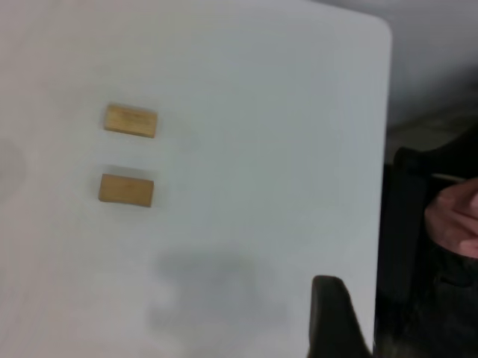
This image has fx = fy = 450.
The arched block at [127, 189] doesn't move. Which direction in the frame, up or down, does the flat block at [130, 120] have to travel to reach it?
Down.
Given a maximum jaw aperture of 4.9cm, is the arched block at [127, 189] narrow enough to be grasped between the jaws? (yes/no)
Yes.
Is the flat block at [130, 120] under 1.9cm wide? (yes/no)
No.
